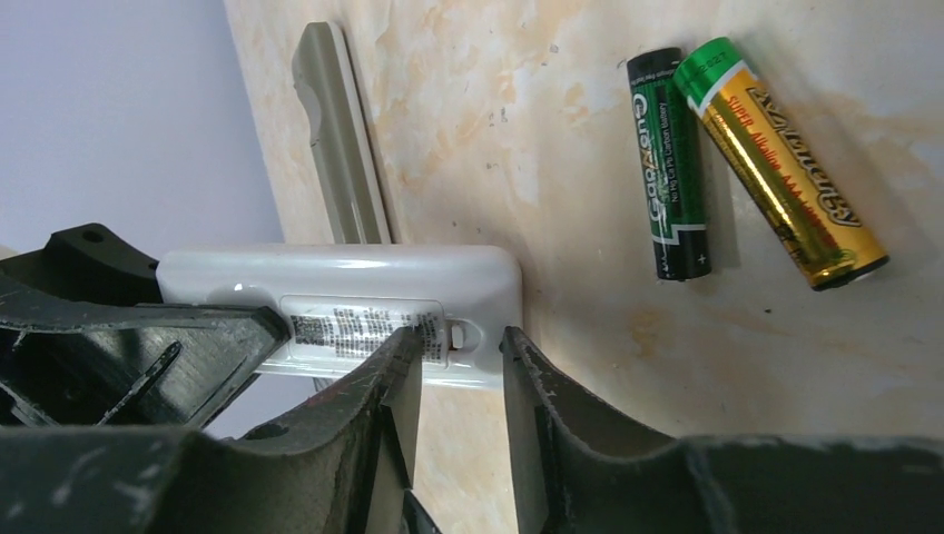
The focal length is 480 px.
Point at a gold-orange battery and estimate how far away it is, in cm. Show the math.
Position in the image: (831, 244)
Endpoints: (692, 53), (855, 279)
Size in the image = sqrt((855 - 692)**2 + (279 - 53)**2) = 279 px
Real size ~ 4.2 cm
Depth = focal length * real size / size in the image = 480 * 4.2 / 279 = 7.2 cm
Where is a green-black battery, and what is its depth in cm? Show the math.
Position in the image: (667, 132)
Endpoints: (654, 51), (687, 279)
Size in the image = sqrt((687 - 654)**2 + (279 - 51)**2) = 230 px
Real size ~ 4.2 cm
Depth = focal length * real size / size in the image = 480 * 4.2 / 230 = 8.8 cm
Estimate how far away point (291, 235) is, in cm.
56.7
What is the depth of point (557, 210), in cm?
13.2
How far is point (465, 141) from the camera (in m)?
0.164
